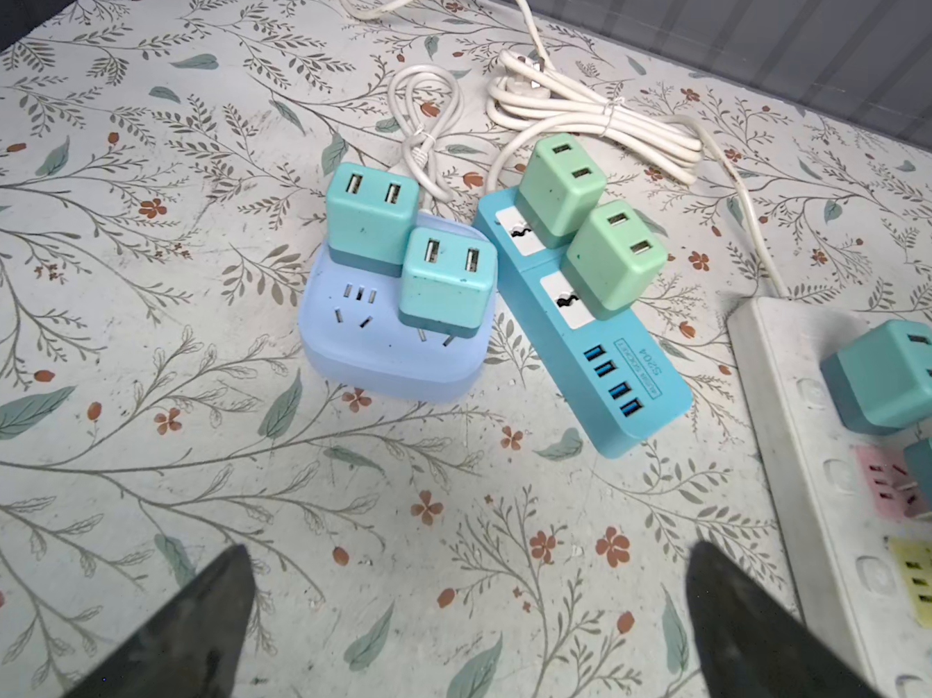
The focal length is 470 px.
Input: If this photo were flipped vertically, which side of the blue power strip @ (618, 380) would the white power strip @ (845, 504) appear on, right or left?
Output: right
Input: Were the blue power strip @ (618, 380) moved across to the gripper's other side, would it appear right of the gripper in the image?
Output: no
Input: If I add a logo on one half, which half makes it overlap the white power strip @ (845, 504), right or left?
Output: right
